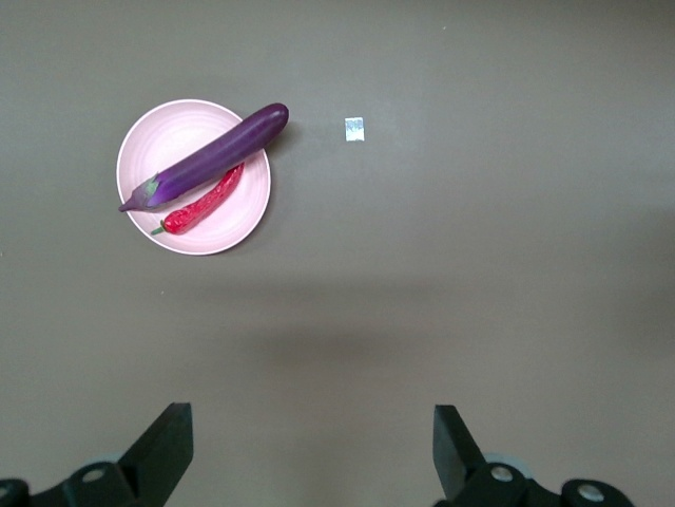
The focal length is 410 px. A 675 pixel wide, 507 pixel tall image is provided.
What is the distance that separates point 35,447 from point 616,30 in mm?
1009

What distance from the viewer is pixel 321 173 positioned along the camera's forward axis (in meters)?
0.557

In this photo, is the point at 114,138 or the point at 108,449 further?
the point at 108,449

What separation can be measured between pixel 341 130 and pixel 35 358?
545 mm

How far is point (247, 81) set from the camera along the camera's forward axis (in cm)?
53.8

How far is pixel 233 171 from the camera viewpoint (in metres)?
0.535

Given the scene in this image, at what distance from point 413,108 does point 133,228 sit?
1.369 feet

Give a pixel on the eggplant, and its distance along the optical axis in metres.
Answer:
(206, 158), 0.494 metres

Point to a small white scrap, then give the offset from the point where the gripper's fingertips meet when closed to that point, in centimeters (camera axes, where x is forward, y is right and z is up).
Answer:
[355,127], offset (38.4, 3.1, 23.8)

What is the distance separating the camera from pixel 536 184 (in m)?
0.564

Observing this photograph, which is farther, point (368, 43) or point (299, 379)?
point (299, 379)

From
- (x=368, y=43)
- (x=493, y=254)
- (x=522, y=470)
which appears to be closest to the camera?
(x=368, y=43)

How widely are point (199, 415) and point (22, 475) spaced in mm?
285

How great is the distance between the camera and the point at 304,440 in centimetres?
61.3

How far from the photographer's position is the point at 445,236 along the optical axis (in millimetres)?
572

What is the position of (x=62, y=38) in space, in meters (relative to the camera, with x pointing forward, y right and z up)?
(0.526, -0.360, 0.284)

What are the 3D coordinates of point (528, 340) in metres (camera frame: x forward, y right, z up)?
(0.597, 0.276, -0.121)

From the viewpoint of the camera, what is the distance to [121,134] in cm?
54.4

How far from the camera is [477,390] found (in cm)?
60.7

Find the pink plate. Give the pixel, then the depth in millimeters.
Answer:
[170,138], 542 millimeters

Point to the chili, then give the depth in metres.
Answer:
(206, 206), 0.537 metres
